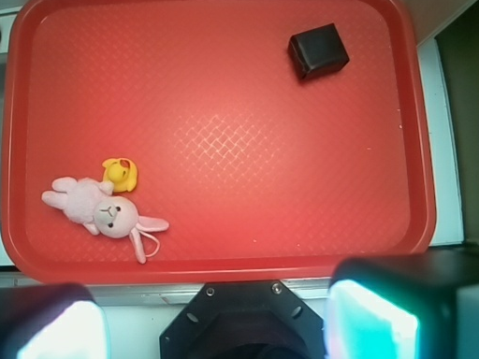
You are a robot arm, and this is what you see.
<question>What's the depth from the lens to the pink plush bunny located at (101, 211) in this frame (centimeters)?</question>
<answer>~26.2 cm</answer>
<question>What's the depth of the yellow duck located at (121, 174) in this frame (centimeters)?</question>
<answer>~27.2 cm</answer>
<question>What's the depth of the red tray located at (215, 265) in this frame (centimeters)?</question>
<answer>~28.1 cm</answer>
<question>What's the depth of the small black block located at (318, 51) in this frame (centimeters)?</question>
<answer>~29.5 cm</answer>
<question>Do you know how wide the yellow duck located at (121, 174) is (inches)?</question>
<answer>~1.2 in</answer>
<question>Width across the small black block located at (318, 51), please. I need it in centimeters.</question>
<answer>~5.2 cm</answer>
